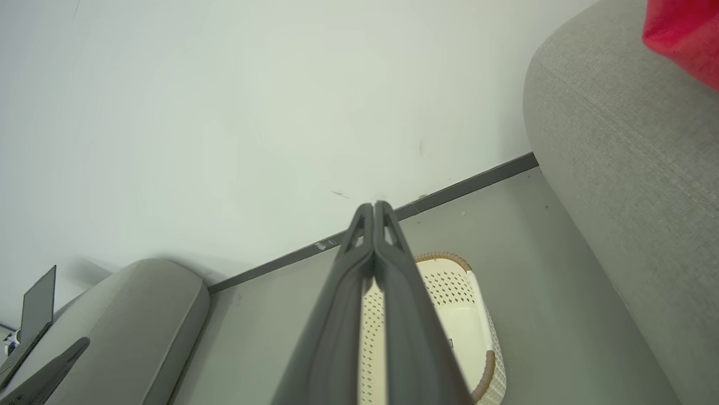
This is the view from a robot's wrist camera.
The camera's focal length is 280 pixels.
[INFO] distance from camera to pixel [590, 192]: 0.267 metres.
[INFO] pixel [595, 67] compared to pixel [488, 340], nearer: Pixel [595, 67].
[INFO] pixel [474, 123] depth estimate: 0.565 metres.
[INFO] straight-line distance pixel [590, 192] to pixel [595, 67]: 0.116 metres.
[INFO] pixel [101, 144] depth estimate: 0.701 metres.
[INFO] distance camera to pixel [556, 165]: 0.354 metres.
